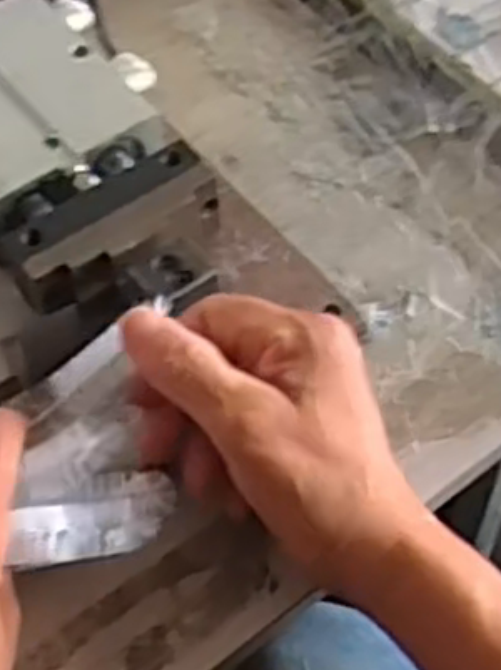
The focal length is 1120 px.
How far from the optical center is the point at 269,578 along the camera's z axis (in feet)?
1.479

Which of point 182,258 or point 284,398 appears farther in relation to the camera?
point 182,258

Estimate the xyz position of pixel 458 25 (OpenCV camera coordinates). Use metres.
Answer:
(0.112, -0.166, 0.600)

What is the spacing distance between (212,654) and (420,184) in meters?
0.256

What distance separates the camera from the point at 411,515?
0.402 meters

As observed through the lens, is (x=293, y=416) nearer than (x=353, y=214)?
Yes

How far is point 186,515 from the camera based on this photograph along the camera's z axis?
17.80 inches

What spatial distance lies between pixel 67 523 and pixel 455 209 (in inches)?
10.24

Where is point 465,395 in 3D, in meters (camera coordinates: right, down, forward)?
(0.096, 0.027, 0.495)

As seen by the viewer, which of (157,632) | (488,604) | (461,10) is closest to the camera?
(488,604)

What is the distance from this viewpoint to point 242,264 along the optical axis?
52.4 cm

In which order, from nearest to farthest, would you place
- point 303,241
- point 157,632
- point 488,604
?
point 488,604 → point 157,632 → point 303,241

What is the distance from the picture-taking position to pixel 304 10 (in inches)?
25.29

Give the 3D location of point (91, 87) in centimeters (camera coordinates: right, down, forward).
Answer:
(-7.4, -11.6, 53.8)

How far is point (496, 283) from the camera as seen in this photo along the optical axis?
0.528 meters

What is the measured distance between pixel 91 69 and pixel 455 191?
0.186 m

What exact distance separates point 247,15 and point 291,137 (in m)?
0.099

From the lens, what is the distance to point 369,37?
615 mm

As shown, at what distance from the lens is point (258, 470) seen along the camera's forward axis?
39.6 centimetres

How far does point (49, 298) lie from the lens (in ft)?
1.620

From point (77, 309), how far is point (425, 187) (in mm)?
187

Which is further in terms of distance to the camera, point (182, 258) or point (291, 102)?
point (291, 102)

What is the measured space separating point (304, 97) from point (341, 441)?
0.857 ft
